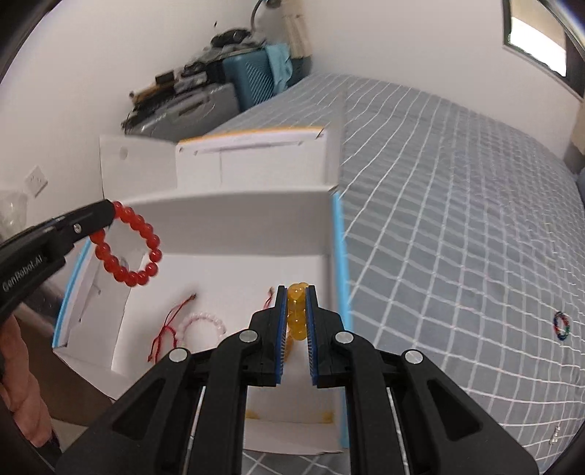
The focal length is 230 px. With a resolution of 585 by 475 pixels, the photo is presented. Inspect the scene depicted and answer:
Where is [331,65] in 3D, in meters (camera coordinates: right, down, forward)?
(0.170, -0.908, 0.920)

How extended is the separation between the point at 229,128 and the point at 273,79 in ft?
1.31

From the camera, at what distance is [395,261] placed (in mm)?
304

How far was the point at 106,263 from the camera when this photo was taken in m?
0.12

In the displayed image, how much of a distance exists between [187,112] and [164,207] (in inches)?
24.10

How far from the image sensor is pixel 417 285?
0.28m

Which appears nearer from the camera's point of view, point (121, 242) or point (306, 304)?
point (306, 304)

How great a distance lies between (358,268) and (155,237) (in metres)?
0.25

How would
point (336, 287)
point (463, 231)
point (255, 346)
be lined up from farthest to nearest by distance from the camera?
point (463, 231), point (336, 287), point (255, 346)

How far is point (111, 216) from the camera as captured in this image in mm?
117

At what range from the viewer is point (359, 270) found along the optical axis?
29.8 centimetres

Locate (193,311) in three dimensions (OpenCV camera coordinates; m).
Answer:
(-0.145, 0.100, 0.274)

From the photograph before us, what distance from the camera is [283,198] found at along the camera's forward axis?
0.24 metres

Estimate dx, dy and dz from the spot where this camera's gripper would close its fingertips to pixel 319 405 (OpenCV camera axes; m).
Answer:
(0.021, 0.144, 0.064)

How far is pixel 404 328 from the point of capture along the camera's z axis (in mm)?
239

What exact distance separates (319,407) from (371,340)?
99 millimetres

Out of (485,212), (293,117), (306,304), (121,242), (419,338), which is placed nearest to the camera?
(306,304)

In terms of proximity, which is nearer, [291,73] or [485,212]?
[485,212]

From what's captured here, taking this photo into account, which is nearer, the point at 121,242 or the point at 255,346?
the point at 255,346

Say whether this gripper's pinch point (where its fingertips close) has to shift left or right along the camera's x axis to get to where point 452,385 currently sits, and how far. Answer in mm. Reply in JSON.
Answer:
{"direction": "right", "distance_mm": 44}

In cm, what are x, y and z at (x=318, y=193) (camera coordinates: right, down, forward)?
(2.0, -4.6, 22.8)

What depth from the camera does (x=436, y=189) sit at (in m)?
0.42

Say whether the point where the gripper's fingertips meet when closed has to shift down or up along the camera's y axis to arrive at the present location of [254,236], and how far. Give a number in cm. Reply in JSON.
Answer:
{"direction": "up", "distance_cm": 3.8}

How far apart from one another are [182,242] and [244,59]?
833 mm

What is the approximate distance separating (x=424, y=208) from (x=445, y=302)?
7.60 inches

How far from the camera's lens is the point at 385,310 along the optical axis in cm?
25.7

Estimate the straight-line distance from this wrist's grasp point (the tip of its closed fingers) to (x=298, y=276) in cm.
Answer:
17.0
